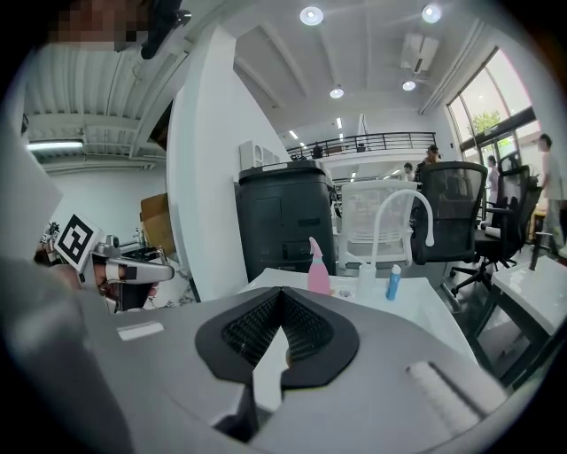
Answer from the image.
The distance of the small white bottle located at (x=365, y=278) from the blue bottle located at (x=393, y=282) is about 0.09 m.
The range from the camera to the curved white faucet located at (x=376, y=229) is 0.34 m.
The small white bottle located at (x=365, y=278) is at a depth of 0.38 m.
Between point (x=282, y=246) and the blue bottle located at (x=393, y=282), the one lying at greater depth is point (x=282, y=246).
